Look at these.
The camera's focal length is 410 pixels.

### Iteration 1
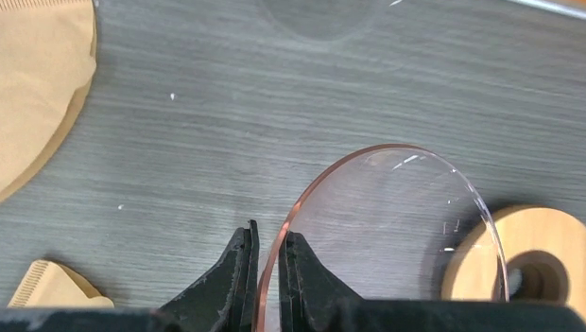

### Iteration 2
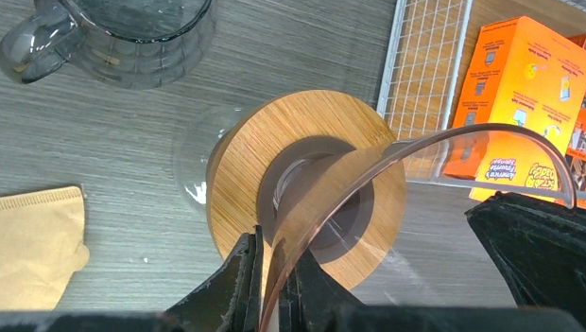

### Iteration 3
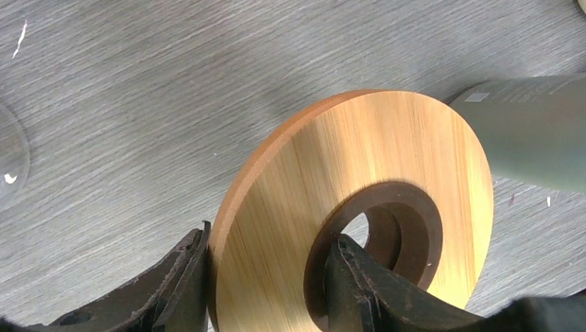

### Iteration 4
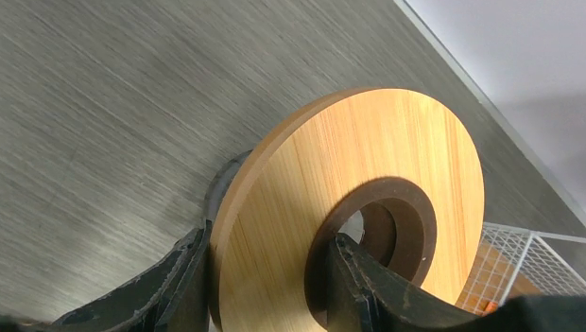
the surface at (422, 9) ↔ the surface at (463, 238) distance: 311 millimeters
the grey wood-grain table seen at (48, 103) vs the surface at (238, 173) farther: The grey wood-grain table seen at (48, 103)
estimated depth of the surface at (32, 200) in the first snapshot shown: 229 millimeters
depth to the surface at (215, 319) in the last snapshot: 121 millimeters
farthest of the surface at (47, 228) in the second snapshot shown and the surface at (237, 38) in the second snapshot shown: The surface at (237, 38) in the second snapshot shown
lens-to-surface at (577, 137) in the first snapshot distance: 303 millimeters
